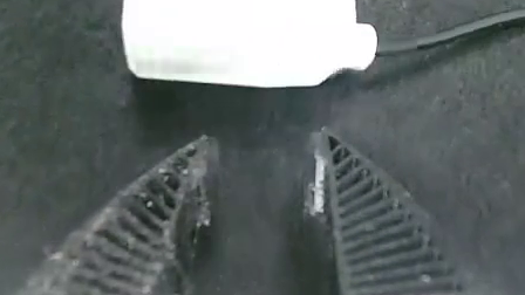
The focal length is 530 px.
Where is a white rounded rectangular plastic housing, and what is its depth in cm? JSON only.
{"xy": [237, 21], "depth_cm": 11.2}
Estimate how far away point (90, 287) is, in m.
0.08
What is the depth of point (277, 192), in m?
0.14
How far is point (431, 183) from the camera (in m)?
0.14
